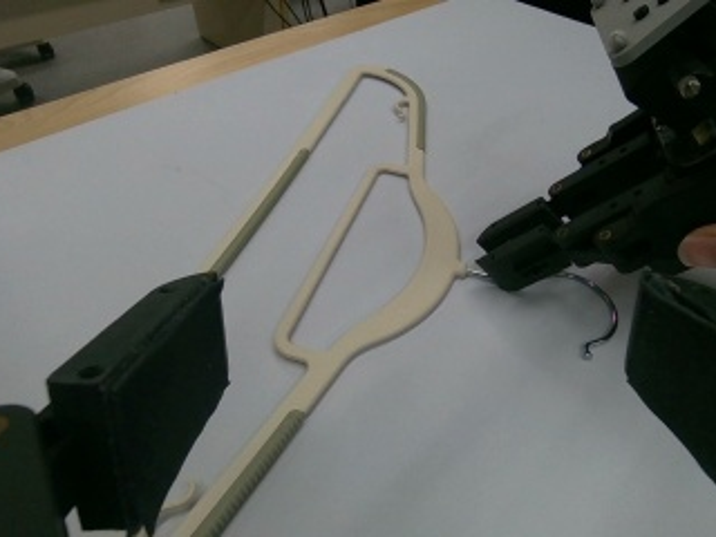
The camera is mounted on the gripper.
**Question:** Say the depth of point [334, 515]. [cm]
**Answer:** I'd estimate 17.1 cm.

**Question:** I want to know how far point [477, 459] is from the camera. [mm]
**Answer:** Its depth is about 184 mm.

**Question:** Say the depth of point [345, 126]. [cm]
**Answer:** Point [345, 126] sits about 35.3 cm away.

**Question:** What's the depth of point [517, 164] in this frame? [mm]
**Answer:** Around 319 mm.

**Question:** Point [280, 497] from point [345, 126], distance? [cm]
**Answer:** About 25.7 cm.

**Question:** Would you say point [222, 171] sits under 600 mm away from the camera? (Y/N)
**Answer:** Y

